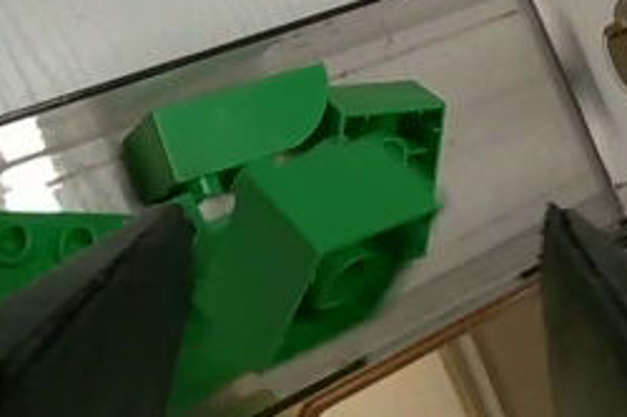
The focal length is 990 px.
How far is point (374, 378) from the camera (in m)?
0.21
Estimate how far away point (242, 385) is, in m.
0.23
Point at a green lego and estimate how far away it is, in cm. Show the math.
Location: (194, 144)
Edge pixels: (129, 168), (324, 111)
Span in pixels = sqrt((324 - 129)**2 + (168 - 111)**2) = 203 px
Actual span ~ 5.1 cm
Distance = focal length * actual span / span in pixels = 990 * 5.1 / 203 = 24.9 cm
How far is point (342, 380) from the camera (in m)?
0.21
